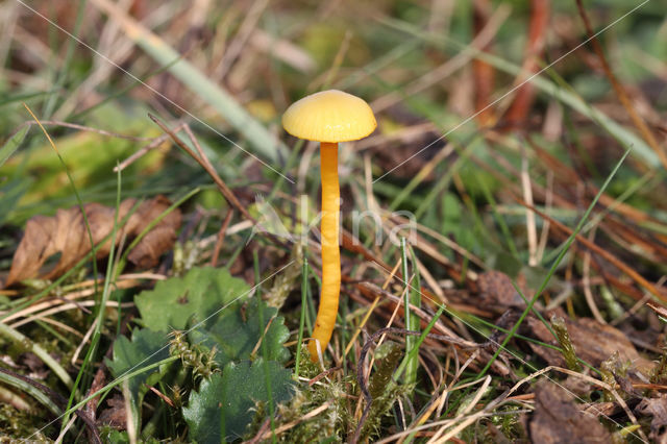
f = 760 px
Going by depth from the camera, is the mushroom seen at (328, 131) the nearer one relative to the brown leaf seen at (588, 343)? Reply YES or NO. YES
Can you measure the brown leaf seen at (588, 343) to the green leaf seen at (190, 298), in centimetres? approx. 8.3 centimetres
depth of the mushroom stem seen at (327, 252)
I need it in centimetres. approx. 14.2 centimetres
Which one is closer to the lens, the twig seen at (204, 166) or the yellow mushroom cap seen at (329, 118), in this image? the yellow mushroom cap
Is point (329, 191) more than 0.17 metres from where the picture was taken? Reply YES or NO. NO
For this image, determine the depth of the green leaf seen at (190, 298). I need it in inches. approx. 6.3 inches
